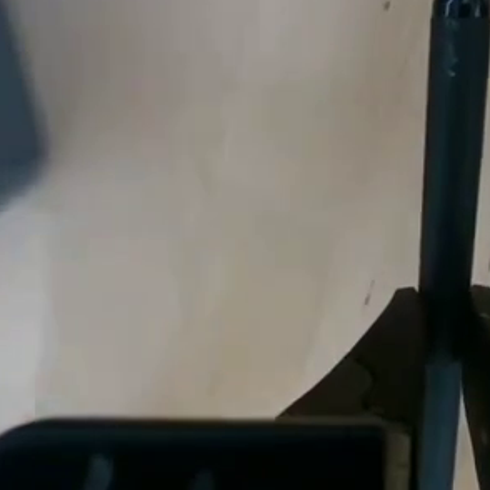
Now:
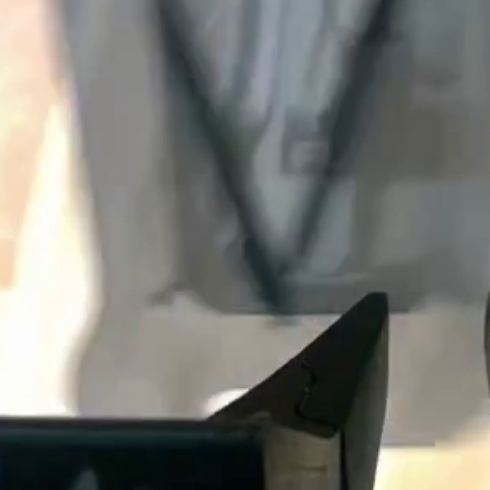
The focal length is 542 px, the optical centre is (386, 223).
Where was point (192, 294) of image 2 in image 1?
out of view
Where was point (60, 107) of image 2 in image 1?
out of view
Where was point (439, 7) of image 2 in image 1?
out of view
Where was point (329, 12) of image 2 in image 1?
out of view
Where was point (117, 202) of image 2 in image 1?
out of view
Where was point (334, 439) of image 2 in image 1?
on the gripper
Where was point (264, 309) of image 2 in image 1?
out of view
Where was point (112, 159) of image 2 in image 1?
out of view
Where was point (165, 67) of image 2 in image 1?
out of view
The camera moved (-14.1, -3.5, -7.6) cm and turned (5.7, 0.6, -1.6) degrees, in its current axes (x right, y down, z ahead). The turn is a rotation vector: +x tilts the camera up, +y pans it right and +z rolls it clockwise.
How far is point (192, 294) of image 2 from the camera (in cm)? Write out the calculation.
Match in image 1: out of view, so can't triangulate
Depth by eye ≈ 24.5 cm
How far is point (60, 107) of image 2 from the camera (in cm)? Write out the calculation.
Match in image 1: out of view, so can't triangulate
Depth by eye ≈ 22.1 cm
